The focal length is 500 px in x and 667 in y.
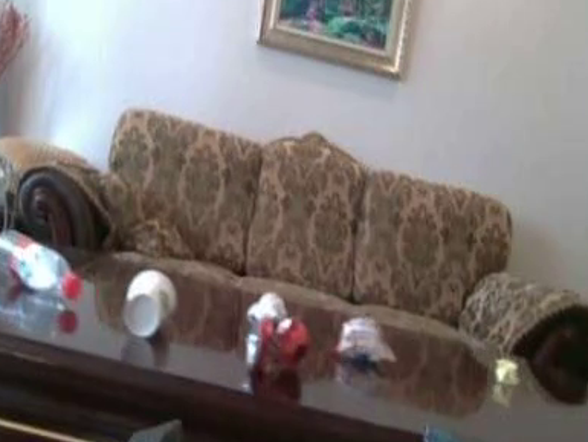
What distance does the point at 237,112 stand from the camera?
2.943 metres

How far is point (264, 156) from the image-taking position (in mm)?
2690

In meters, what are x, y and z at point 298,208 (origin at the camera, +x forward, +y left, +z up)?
(2.616, -0.025, 0.045)

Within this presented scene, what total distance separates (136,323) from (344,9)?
243.6cm

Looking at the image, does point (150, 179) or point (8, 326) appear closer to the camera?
point (8, 326)

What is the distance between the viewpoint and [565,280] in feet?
9.573

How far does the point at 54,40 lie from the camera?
2.914 m

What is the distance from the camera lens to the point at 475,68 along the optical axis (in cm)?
296.4

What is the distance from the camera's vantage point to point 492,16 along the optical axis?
296.2cm

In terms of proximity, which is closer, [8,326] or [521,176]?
[8,326]

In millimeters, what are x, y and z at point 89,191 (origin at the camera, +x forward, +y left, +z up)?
(2030, 845, 89)

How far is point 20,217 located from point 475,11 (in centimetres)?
252.3

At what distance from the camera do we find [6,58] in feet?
9.255

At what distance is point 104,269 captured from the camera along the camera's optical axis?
1.292 metres

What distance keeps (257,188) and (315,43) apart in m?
0.772

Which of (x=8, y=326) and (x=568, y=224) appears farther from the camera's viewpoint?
(x=568, y=224)

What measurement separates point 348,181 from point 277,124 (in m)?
0.544
